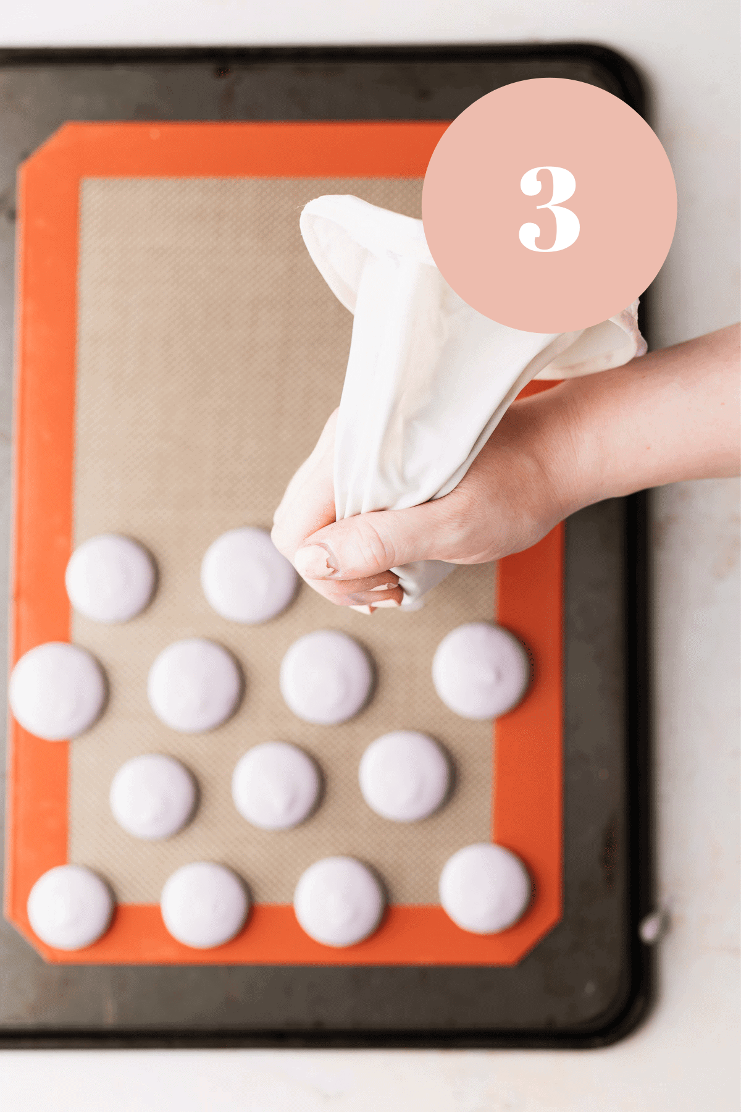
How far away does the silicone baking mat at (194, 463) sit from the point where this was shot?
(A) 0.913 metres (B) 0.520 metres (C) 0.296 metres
B
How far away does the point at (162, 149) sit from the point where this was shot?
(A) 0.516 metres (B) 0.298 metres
A
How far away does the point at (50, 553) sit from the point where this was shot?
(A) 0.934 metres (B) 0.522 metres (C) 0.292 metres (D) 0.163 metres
B
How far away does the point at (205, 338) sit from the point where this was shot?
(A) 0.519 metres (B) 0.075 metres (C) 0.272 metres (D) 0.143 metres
A
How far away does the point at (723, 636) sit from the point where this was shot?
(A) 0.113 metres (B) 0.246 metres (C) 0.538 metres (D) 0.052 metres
C
